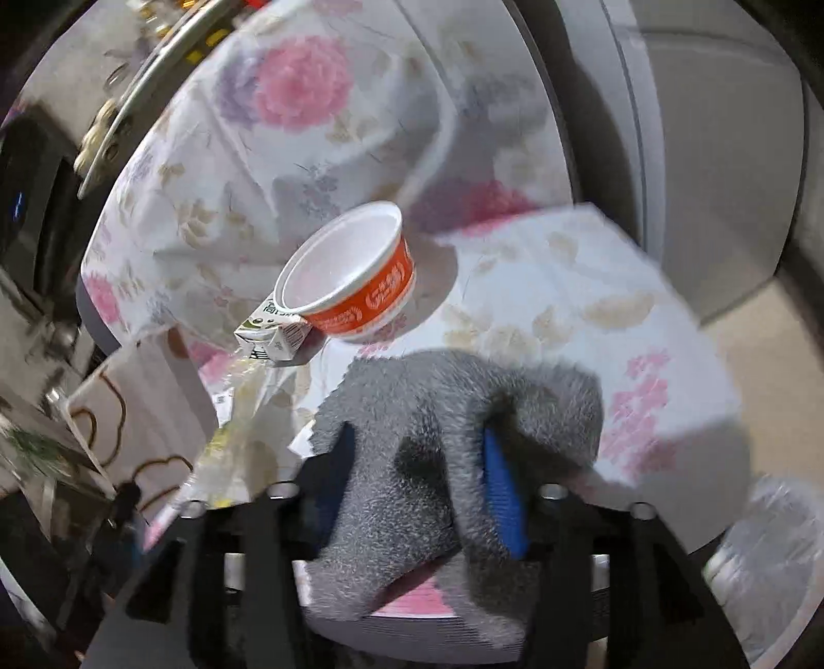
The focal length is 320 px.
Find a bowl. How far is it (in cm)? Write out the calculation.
Pixel: (347, 300)
Endpoints: (302, 316), (403, 237)
Size in pixels = sqrt((403 - 302)^2 + (316 - 237)^2) = 128 px
Physical size: about 10.7 cm
Distance = focal length * physical size / size in pixels = 320 * 10.7 / 128 = 26.8 cm
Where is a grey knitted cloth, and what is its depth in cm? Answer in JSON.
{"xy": [422, 481], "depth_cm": 14.0}
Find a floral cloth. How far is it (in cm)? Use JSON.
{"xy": [327, 107], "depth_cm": 22.5}
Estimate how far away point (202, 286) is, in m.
0.347
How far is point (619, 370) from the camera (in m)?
0.161
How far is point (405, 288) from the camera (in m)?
0.278
